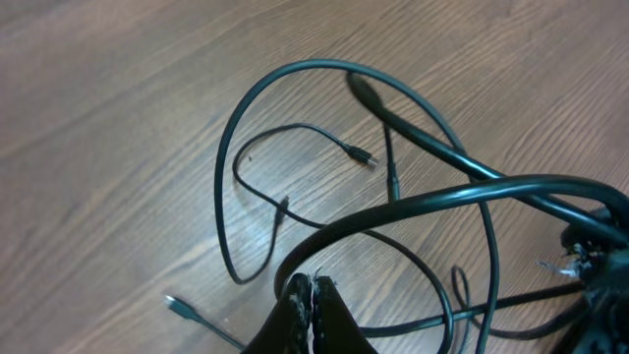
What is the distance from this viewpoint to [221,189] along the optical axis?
1.232ft

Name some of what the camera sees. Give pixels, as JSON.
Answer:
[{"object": "cable", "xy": [432, 201]}]

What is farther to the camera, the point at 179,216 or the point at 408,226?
the point at 408,226

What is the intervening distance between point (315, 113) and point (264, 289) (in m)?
0.230

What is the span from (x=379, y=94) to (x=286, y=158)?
0.166 metres

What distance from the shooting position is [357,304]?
0.363 m

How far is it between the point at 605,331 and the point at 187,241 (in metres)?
0.448

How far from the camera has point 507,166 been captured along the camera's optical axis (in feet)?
1.482

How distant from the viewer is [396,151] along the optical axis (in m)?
0.430

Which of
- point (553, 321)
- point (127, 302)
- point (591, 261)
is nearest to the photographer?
point (591, 261)

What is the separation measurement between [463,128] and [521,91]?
133mm

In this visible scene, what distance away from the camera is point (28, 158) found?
1.161 feet

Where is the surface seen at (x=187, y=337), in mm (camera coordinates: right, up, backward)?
(-132, -165, -326)

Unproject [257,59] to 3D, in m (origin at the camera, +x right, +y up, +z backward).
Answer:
(-0.079, 0.163, -0.440)

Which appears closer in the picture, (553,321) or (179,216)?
(179,216)

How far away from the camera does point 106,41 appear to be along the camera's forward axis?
16.23 inches

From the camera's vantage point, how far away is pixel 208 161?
0.385 meters

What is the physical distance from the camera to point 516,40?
531mm
